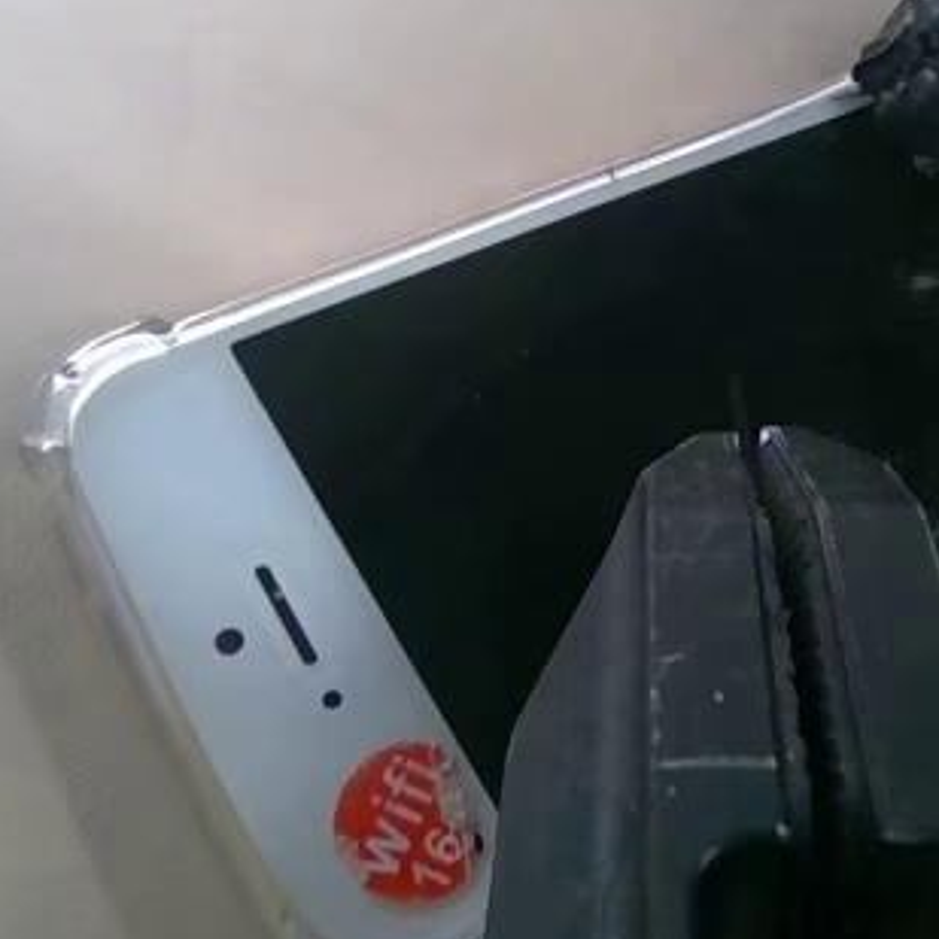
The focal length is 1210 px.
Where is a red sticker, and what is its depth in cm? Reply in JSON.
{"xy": [402, 831], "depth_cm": 9.0}
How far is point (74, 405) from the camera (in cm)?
10.6
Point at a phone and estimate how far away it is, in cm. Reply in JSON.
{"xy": [341, 490], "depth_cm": 10.5}
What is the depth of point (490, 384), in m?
0.113
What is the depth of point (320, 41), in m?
0.138
